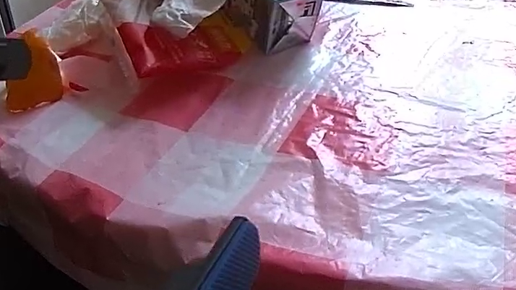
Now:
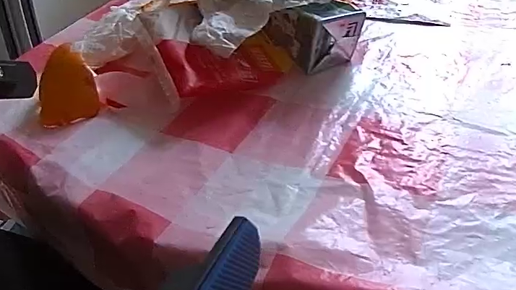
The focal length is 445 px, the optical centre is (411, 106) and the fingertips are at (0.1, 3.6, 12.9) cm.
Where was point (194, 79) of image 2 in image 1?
[152, 59]
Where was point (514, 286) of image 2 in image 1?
[463, 261]
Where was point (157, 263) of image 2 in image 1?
[109, 239]
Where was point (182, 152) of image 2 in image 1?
[139, 132]
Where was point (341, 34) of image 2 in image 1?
[299, 13]
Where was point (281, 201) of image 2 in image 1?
[231, 177]
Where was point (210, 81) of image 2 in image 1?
[168, 61]
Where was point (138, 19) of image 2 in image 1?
[102, 3]
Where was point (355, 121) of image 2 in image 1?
[310, 98]
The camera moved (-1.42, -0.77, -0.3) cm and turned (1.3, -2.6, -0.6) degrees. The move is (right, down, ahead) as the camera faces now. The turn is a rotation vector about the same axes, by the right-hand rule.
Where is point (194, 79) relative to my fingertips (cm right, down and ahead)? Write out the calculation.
Same point in image 1: (152, 59)
Lens distortion: too large to triangulate
Depth by eye: about 24.0 cm
Right of the camera: about -12.8 cm
Down from the camera: about -1.6 cm
From the fingertips = (right, down, depth) - fingertips = (-12.8, -1.6, 24.0) - (0.1, 3.6, 12.9) = (-12.9, -5.2, 11.1) cm
Between the fingers? no
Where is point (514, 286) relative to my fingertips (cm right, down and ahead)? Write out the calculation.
Same point in image 1: (463, 261)
Lens distortion: too large to triangulate
Depth by eye: about 16.1 cm
Right of the camera: about 4.1 cm
Down from the camera: about 7.0 cm
From the fingertips = (right, down, depth) - fingertips = (4.1, 7.0, 16.1) - (0.1, 3.6, 12.9) = (4.0, 3.4, 3.2) cm
Between the fingers? no
